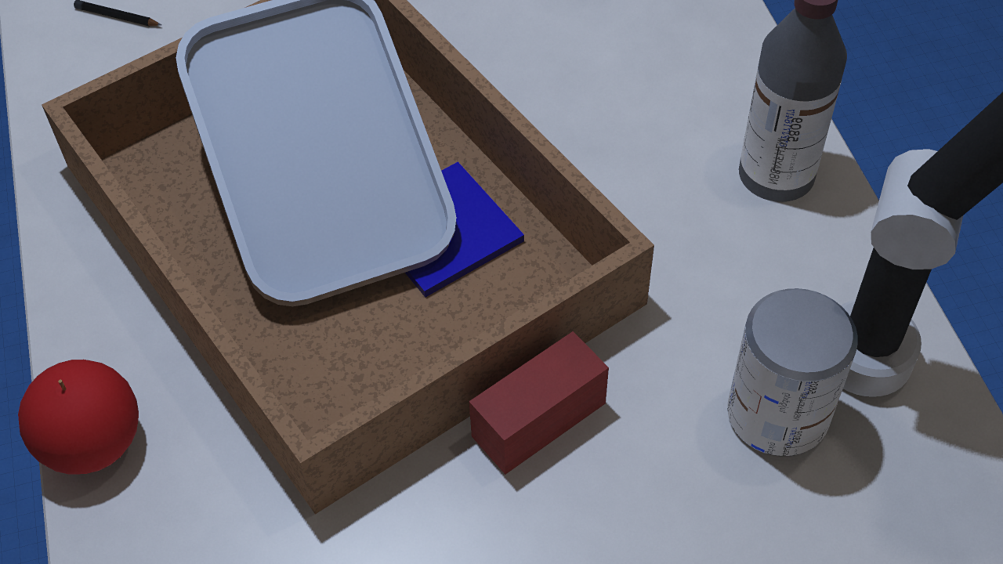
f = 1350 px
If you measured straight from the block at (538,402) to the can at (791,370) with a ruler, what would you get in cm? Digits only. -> 17.5
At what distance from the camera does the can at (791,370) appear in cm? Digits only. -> 87.8
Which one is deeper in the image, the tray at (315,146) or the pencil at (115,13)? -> pencil
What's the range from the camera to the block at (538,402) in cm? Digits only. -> 93.7
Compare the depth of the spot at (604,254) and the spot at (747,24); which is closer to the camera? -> spot at (604,254)
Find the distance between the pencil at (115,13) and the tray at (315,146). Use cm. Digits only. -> 30.2
